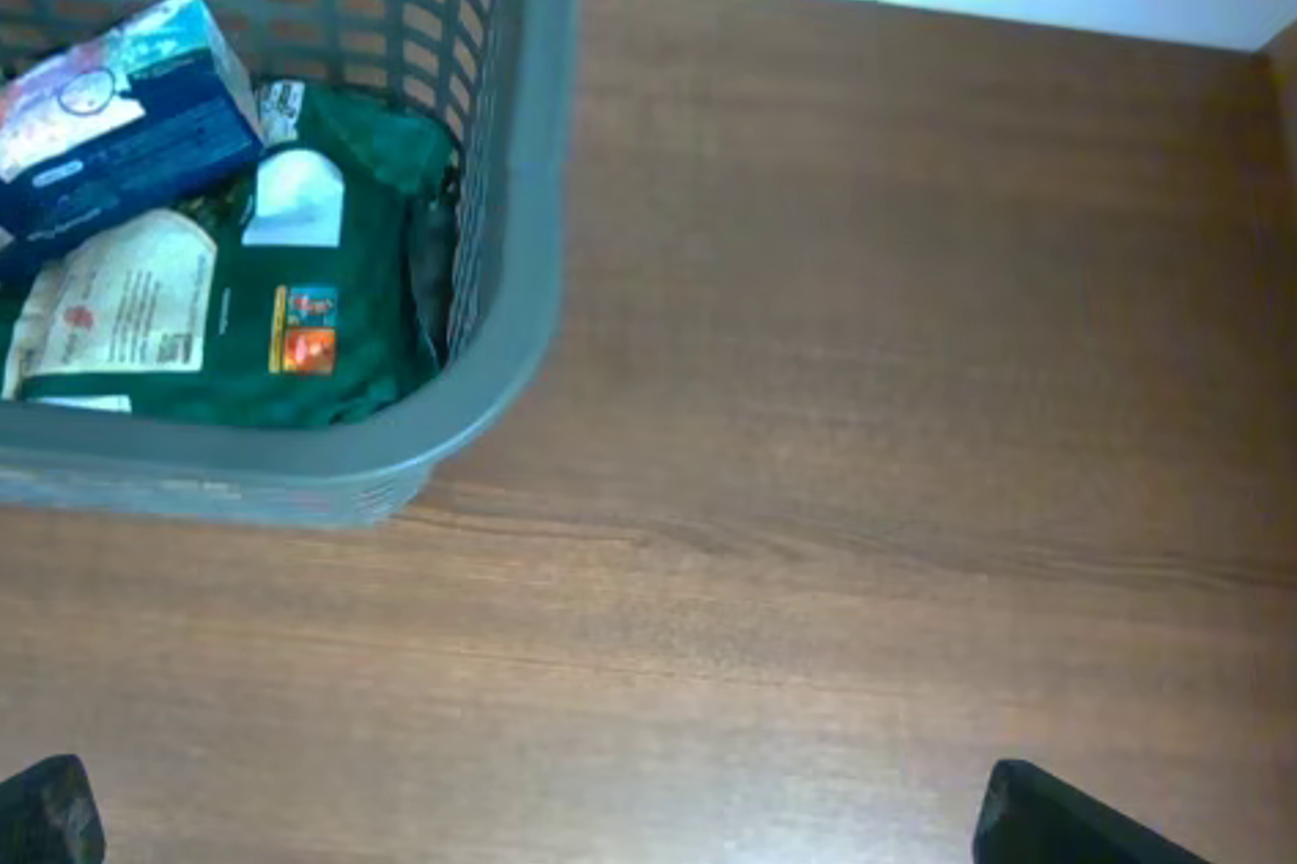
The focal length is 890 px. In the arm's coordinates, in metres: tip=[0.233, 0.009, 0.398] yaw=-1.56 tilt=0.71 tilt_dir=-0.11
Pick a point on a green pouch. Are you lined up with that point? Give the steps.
Green pouch: at (228, 316)
Spot straight below the gripper: (463, 746)
Gap right in the image ≈ -0.116 m
Gap up in the image ≈ 0.189 m
Image right, in the arm's axes = (cos(yaw), sin(yaw)) = (cos(-1.56), sin(-1.56)) = (0.011, -1.000)
Image up, in the arm's axes = (-sin(yaw), cos(yaw)) = (1.000, 0.011)
Move = gap right * image right + gap up * image up = -0.116 * (0.011, -1.000) + 0.189 * (1.000, 0.011) = (0.188, 0.118) m
Target = tip + move = (0.233, 0.009) + (0.188, 0.118) = (0.421, 0.127) m
Distance to move = sqrt(0.188^2 + 0.118^2) = 0.222 m
Lined up (within 0.02 m)? 0.222 >= 0.02, so no
